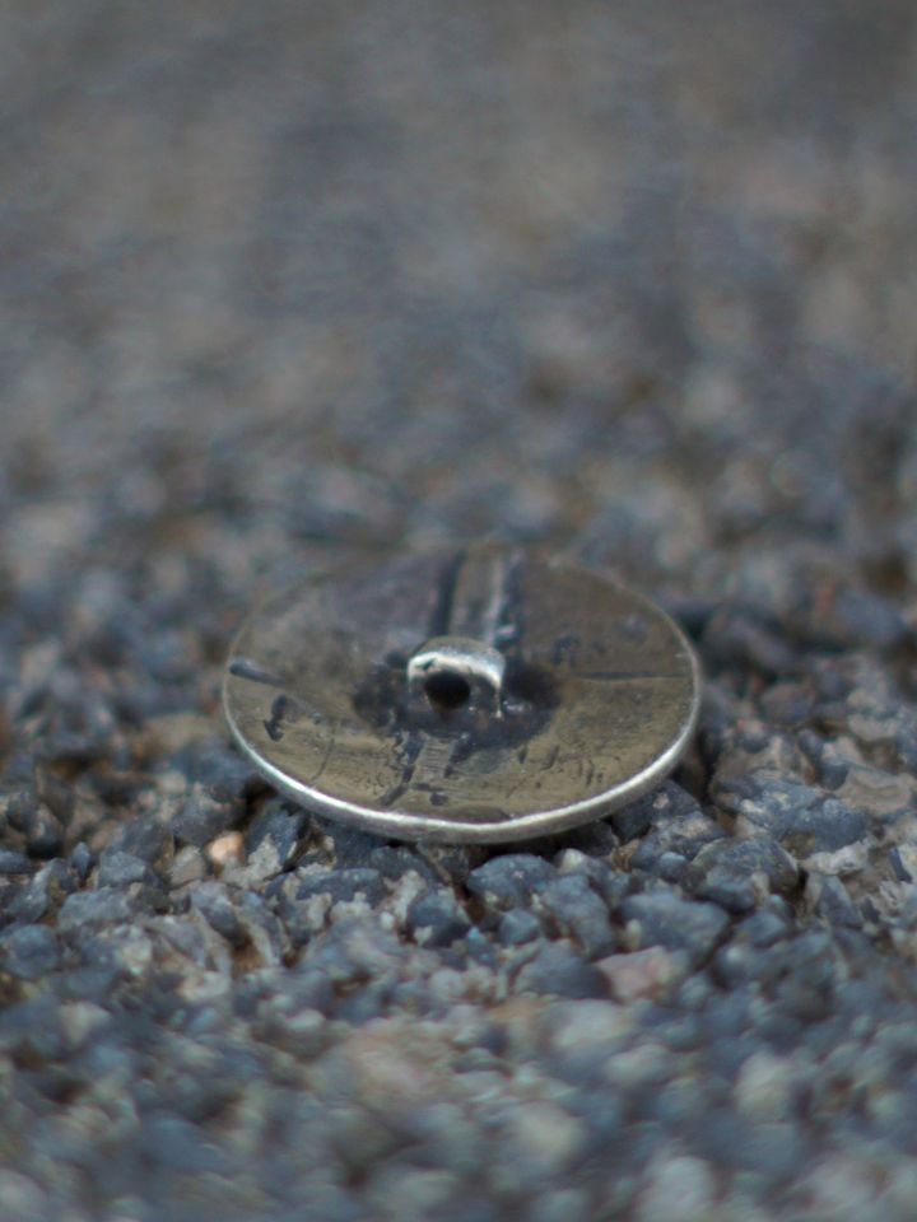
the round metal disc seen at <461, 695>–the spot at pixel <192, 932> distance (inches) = 0.6
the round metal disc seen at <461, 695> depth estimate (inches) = 3.6
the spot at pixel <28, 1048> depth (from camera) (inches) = 3.4
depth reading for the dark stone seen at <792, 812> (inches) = 3.6
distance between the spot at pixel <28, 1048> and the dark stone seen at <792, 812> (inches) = 1.4
